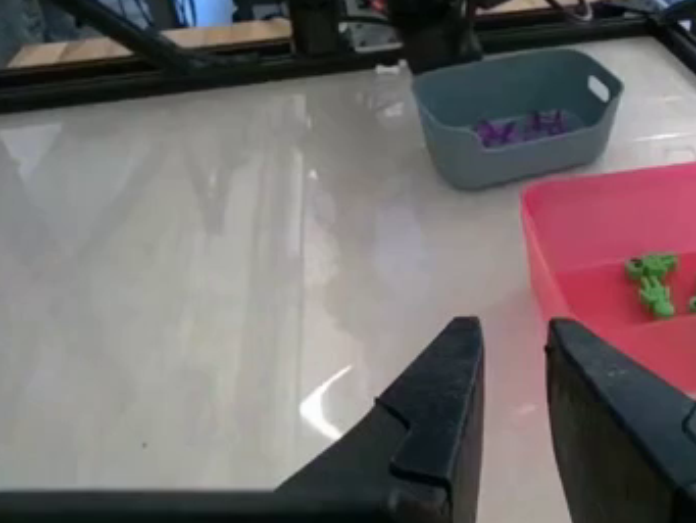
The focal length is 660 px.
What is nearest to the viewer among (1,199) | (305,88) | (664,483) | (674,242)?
(664,483)

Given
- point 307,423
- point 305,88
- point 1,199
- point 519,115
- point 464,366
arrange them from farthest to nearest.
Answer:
point 305,88 > point 1,199 > point 519,115 > point 307,423 > point 464,366

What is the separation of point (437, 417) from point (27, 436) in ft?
1.226

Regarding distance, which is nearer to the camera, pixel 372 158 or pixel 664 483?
pixel 664 483

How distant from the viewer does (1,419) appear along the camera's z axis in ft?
1.326

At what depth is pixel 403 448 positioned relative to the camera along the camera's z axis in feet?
0.215

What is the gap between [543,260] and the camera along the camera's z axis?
13.27 inches

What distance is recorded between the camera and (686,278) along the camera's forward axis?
389mm

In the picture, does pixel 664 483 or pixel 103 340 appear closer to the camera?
pixel 664 483

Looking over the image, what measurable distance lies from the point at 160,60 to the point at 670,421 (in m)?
0.717

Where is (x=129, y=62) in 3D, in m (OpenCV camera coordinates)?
(-0.225, -0.210, 0.745)

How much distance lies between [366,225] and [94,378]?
0.198m

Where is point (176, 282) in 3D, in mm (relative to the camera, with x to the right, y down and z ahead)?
(-112, 14, 473)

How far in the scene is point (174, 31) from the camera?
2.766ft

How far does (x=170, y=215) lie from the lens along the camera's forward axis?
0.537 m

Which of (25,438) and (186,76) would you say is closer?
(25,438)

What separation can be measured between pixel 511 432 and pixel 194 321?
0.212 meters

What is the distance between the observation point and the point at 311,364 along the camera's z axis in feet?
1.299

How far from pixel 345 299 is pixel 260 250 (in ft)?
0.285

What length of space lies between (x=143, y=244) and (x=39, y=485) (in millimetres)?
193

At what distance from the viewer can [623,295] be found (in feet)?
1.279

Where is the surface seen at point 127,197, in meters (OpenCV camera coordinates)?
(-0.171, -0.052, 0.567)

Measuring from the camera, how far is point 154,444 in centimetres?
37.2
